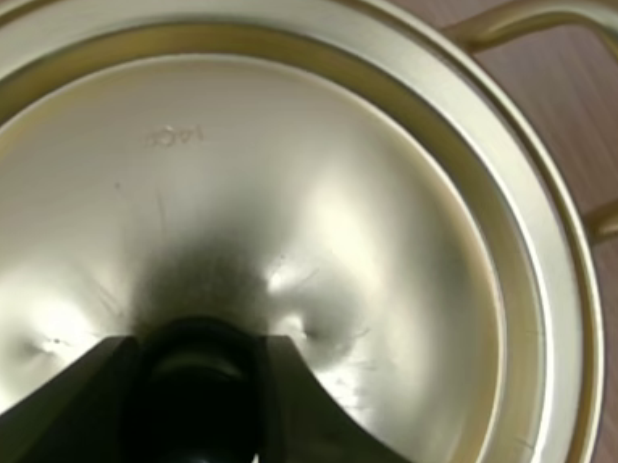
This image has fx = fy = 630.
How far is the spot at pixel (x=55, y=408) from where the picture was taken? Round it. 9 centimeters
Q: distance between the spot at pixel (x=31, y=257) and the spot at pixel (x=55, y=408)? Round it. 5 centimeters
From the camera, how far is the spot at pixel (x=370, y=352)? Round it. 14 centimeters
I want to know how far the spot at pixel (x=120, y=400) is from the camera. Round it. 11 centimeters
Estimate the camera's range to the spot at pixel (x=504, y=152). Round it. 14 centimeters
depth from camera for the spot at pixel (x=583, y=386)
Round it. 15 centimeters
